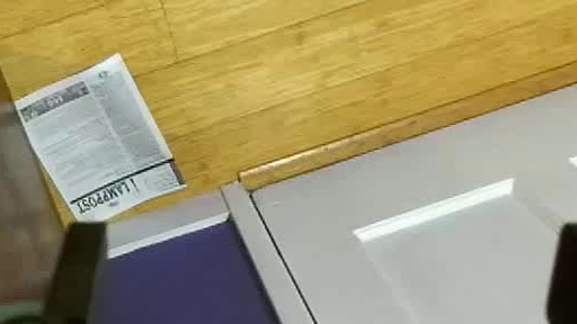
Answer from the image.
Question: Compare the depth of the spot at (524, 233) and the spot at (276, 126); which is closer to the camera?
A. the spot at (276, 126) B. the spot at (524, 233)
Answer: B.

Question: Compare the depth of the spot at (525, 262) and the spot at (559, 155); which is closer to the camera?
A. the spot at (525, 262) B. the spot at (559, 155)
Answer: A.

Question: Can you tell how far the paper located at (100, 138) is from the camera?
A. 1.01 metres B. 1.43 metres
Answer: B.

